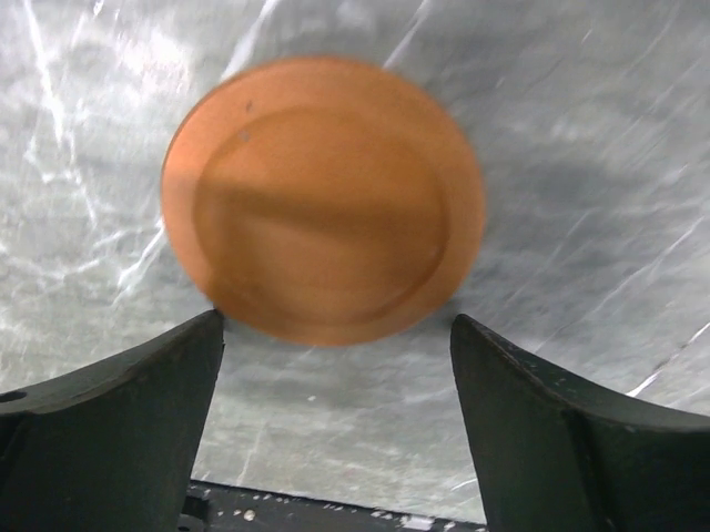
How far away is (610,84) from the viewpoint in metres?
0.10

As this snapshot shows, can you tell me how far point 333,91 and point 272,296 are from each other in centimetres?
6.7

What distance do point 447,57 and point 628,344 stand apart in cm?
12.3

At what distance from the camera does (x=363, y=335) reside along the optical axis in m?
0.15

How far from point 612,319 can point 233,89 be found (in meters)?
0.14

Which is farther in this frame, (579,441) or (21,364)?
(21,364)

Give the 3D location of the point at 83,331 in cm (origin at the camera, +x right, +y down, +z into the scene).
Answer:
(-9.8, 2.3, 15.7)

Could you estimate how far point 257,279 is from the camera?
136 millimetres

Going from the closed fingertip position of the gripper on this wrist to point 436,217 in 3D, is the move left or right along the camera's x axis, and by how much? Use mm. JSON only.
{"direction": "right", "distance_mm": 29}

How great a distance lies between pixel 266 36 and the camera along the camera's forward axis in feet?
0.33

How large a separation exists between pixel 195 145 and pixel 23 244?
7.1 cm

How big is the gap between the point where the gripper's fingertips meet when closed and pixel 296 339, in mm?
16

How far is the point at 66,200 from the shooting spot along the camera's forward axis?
0.410ft

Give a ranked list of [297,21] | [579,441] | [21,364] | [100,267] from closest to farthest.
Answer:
1. [579,441]
2. [297,21]
3. [100,267]
4. [21,364]

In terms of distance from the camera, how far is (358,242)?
128 mm

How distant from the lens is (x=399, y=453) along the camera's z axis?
200mm

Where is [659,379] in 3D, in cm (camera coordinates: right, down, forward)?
(12.0, 4.3, 16.8)

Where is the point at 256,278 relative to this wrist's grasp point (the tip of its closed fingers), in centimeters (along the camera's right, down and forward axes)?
(-2.4, -1.5, -1.3)

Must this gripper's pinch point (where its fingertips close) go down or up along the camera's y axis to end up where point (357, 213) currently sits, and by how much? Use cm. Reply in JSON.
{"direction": "up", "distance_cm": 3.3}

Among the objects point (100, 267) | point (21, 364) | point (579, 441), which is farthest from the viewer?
point (21, 364)

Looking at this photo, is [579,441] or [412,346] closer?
[579,441]

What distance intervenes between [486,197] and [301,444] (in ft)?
0.46

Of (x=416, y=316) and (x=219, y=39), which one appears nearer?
(x=219, y=39)

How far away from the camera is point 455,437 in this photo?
0.630 ft

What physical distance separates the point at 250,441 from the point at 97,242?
0.11 meters

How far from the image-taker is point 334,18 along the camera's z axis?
9.7cm

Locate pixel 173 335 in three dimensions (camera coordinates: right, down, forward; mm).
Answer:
(-48, 18, 117)
